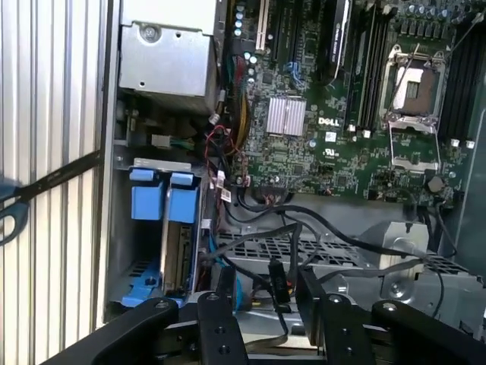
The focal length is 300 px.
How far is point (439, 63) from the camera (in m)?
0.37
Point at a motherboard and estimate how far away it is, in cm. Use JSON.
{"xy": [361, 87], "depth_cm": 34.4}
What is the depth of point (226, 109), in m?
0.36
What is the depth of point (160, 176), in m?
0.24
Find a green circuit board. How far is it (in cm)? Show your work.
Pixel: (331, 160)
Opposite edges: (351, 197), (366, 39)
Size in the image = √((366 − 351)² + (197 − 39)²) = 159 px
True size ≈ 19.0 cm
Distance from the camera = focal length × true size / size in the image = 300 × 19.0 / 159 = 35.8 cm
